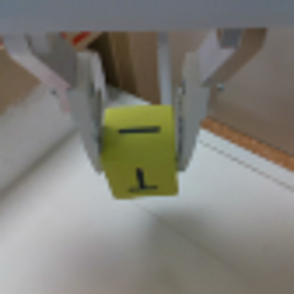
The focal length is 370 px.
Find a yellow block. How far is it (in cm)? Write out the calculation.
Pixel: (138, 155)
Endpoints: (102, 153), (172, 149)
Span in the image = √((172 − 102)² + (153 − 149)²) = 70 px
True span ≈ 3.9 cm
Distance from the camera = focal length × true span / span in the image = 370 × 3.9 / 70 = 20.6 cm
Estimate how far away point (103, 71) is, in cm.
36.7
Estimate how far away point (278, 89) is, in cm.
36.7
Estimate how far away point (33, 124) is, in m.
0.28
